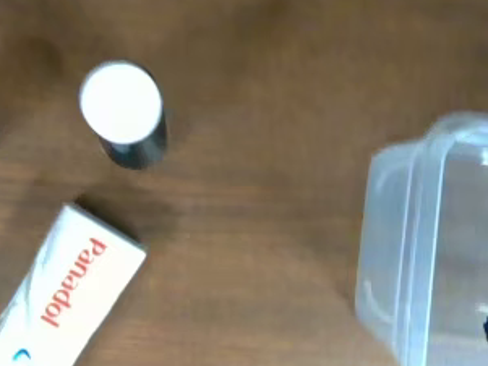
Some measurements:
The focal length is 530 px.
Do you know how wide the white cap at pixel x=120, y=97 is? Probably around 31 mm.
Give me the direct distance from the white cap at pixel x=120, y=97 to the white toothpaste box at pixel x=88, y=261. I'd say 112 mm.
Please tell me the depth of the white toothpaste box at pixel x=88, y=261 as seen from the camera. Around 272 mm.
